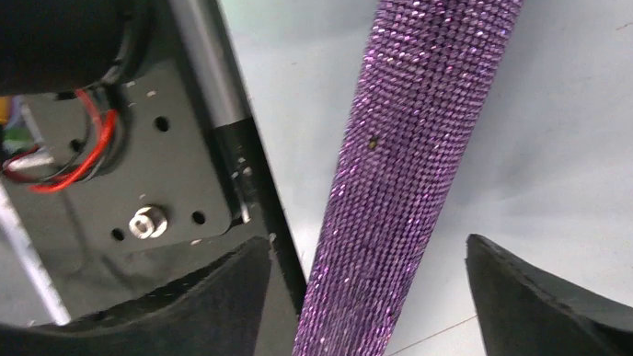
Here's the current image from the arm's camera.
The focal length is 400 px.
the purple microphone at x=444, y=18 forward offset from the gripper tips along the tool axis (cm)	2.1
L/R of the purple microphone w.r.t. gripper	right
